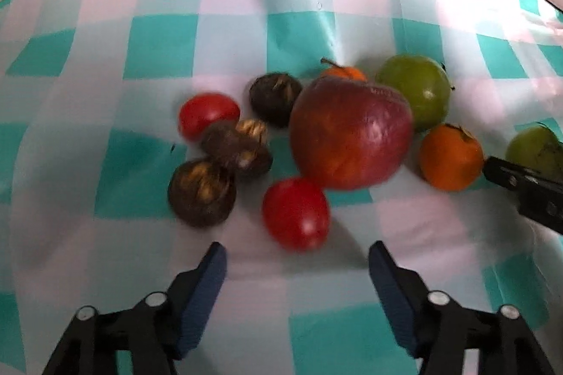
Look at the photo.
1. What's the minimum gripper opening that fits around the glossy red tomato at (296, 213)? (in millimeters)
About 30 millimeters, judging by the image.
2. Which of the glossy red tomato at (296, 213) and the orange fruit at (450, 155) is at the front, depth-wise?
That's the glossy red tomato.
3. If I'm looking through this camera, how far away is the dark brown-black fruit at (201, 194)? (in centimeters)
Somewhere near 12.3 centimeters.
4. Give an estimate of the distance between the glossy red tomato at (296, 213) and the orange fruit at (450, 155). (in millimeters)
Roughly 98 millimeters in a straight line.
